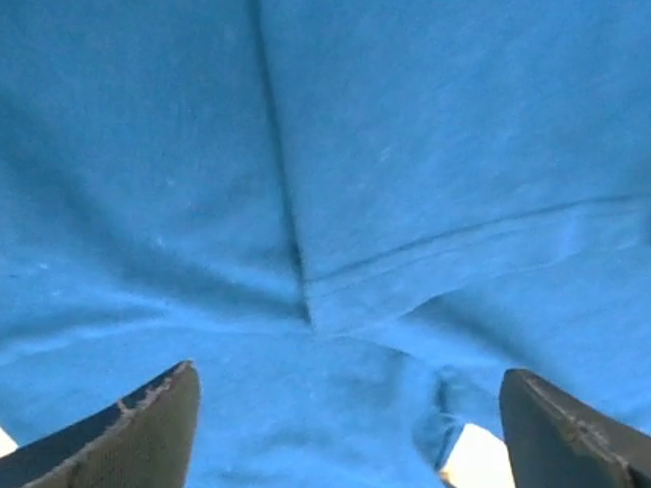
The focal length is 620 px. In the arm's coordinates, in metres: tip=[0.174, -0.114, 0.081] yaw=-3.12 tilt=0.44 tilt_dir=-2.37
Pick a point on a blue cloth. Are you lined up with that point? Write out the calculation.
Blue cloth: at (340, 166)
Spot straight below the gripper: (282, 242)
Error right in the picture ≈ 0.021 m
Error up in the picture ≈ 0.025 m
Picture right, in the arm's axes = (cos(yaw), sin(yaw)) = (cos(-3.12), sin(-3.12)) = (-1.000, -0.022)
Picture up, in the arm's axes = (-sin(yaw), cos(yaw)) = (0.022, -1.000)
Move = error right * picture right + error up * picture up = 0.021 * (-1.000, -0.022) + 0.025 * (0.022, -1.000) = (-0.020, -0.025) m
Target = tip + move = (0.174, -0.114) + (-0.020, -0.025) = (0.154, -0.139) m
Distance to move = sqrt((-0.020)^2 + (-0.025)^2) = 0.032 m
Lined up (within 0.02 m)? 0.032 >= 0.02, so no
